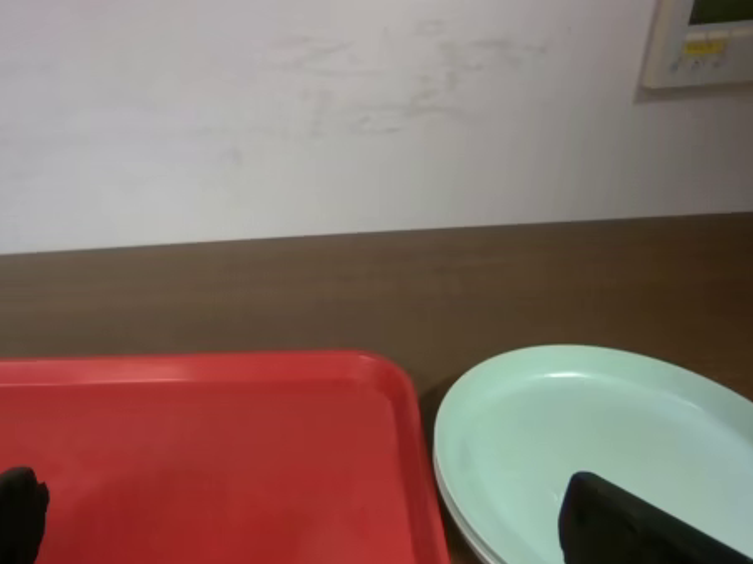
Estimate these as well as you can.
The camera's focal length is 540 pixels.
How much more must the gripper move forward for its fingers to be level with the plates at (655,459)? 16.1cm
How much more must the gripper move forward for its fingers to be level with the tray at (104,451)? 19.5cm
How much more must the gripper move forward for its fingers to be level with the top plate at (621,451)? 16.9cm
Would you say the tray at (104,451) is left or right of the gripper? left
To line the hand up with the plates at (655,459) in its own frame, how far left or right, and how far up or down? right by 19.5cm, then down by 13.2cm
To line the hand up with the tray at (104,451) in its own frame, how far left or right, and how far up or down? left by 12.3cm, then down by 15.7cm
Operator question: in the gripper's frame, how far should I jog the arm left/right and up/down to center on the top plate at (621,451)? right by 18.0cm, then down by 13.3cm
